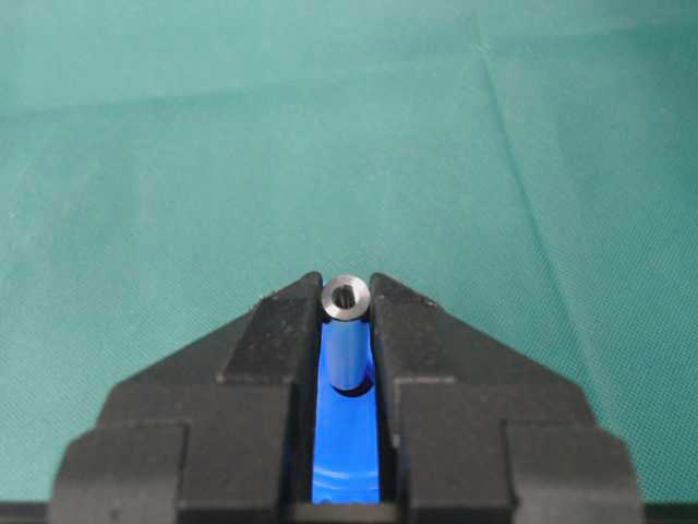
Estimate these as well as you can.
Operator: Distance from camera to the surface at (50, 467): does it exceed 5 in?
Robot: yep
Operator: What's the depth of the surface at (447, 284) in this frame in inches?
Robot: about 10.7 in
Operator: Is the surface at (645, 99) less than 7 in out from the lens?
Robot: nope
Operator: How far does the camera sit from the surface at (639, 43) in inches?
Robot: about 13.0 in
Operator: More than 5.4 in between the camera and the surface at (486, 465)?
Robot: nope
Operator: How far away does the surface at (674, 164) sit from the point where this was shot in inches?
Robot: about 11.7 in
